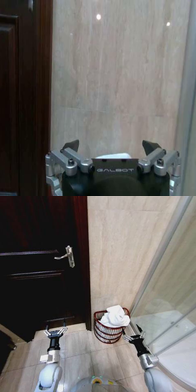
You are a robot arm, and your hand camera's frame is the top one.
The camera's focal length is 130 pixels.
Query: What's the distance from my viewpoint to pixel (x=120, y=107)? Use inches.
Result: approx. 20.3 in
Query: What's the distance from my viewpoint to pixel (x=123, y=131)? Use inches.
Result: approx. 20.6 in
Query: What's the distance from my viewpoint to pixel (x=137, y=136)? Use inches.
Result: approx. 20.5 in
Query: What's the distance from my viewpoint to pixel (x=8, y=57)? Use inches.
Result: approx. 24.1 in
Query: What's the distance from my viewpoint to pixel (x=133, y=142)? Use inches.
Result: approx. 20.6 in
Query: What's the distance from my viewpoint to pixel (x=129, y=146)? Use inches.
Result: approx. 20.7 in
